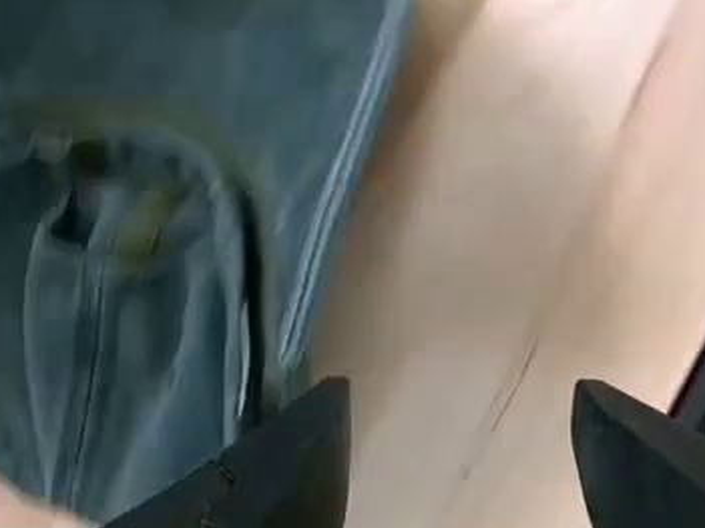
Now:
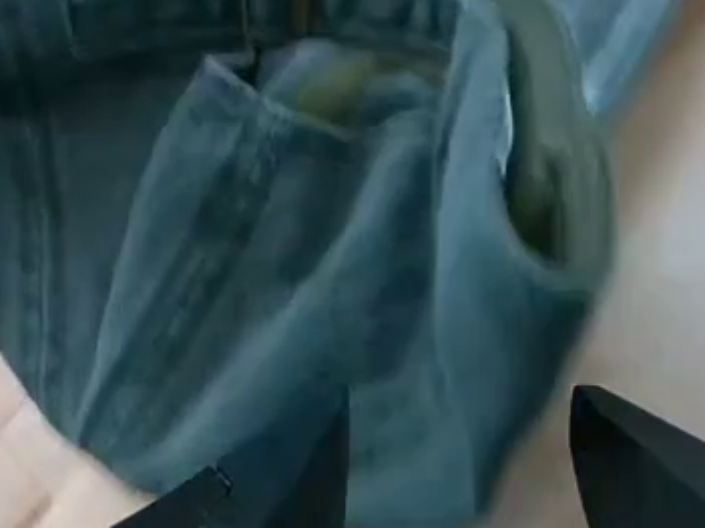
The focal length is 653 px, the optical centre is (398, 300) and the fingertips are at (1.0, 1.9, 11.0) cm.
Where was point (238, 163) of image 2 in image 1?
[88, 310]
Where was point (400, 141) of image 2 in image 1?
[200, 270]
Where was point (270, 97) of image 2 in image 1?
[93, 257]
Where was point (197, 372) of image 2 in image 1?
[113, 461]
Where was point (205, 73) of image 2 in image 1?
[38, 253]
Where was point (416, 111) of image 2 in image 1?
[203, 240]
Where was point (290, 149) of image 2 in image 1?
[122, 294]
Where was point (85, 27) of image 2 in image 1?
out of view
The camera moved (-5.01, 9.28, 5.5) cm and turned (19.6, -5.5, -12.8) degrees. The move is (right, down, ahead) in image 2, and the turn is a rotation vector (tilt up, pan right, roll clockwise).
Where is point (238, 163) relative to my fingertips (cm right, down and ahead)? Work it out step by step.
Match in image 1: (88, 310)
Lens distortion: small
Without the rotation = (88, 310) rotated by (-19.6, 5.5, 12.8) degrees = (130, 472)
Shift in y = 472 - 163 = 309 px
Pixels from centre = 472 - 300 = 172 px
Depth = (focal length * move down - pixels from centre * move ahead) / shift = (653 * 9.28 - 172 * 5.5) / 309 = (6059.84 - 946) / 309 = 5113.84 / 309 = 16.5 cm
Right of the camera = (x - centre x) * depth / focal length = (238 - 398) * 16.5 / 653 = -4.0 cm
Down from the camera = (y - centre y) * depth / focal length = (163 - 300) * 16.5 / 653 = -3.5 cm
From the fingertips = (right, down, depth) - fingertips = (-4.0, -3.5, 16.5) - (1.0, 1.9, 11.0) = (-5.0, -5.4, 5.5) cm
Between the fingers? no
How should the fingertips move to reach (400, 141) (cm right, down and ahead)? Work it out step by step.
Match in image 1: (200, 270)
Lens distortion: small
Without the rotation = (200, 270) rotated by (-19.6, 5.5, 12.8) degrees = (248, 458)
Shift in y = 458 - 141 = 317 px
Pixels from centre = 458 - 300 = 158 px
Depth = (focal length * move down - pixels from centre * move ahead) / shift = (653 * 9.28 - 158 * 5.5) / 317 = (6059.84 - 869) / 317 = 5190.84 / 317 = 16.4 cm
Right of the camera = (x - centre x) * depth / focal length = (400 - 398) * 16.4 / 653 = 0.1 cm
Down from the camera = (y - centre y) * depth / focal length = (141 - 300) * 16.4 / 653 = -4.0 cm
From the fingertips = (right, down, depth) - fingertips = (0.1, -4.0, 16.4) - (1.0, 1.9, 11.0) = (-0.9, -5.9, 5.4) cm
Between the fingers? no
